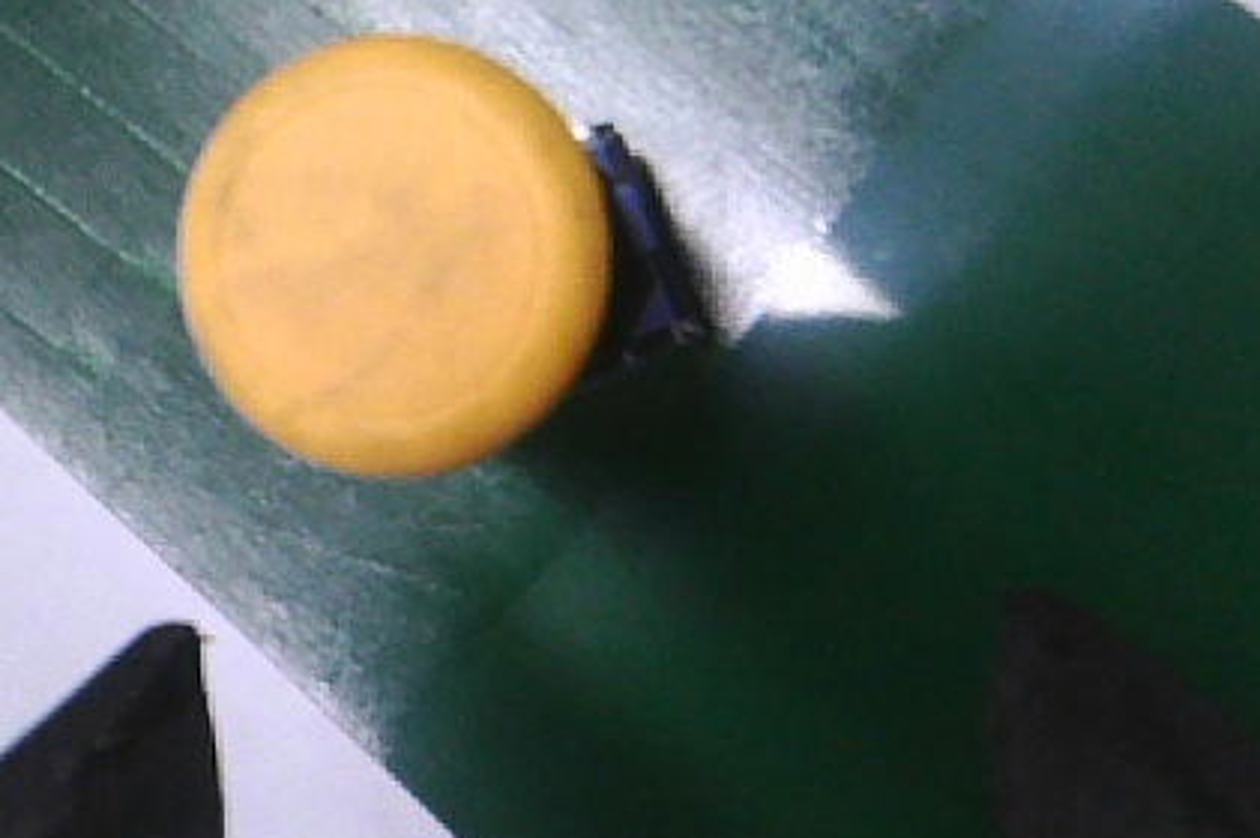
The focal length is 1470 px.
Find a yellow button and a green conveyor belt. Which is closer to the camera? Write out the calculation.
Yellow button: at (396, 237), depth ≈ 13.9 cm
Green conveyor belt: at (1108, 312), depth ≈ 18.9 cm
Comparison: 13.9 < 18.9
Closer: yellow button
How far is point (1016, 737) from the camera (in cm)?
10.9
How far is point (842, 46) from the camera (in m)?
0.195
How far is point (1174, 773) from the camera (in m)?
0.086
